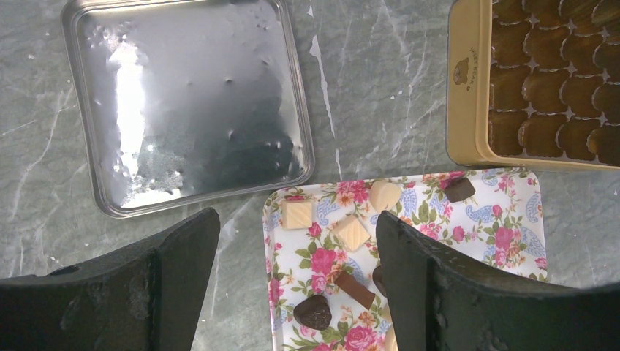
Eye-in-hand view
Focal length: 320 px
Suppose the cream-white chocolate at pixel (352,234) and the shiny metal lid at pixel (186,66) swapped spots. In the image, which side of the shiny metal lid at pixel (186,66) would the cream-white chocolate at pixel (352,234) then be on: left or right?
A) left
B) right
A
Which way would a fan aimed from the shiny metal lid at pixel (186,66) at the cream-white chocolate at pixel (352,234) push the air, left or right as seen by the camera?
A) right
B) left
A
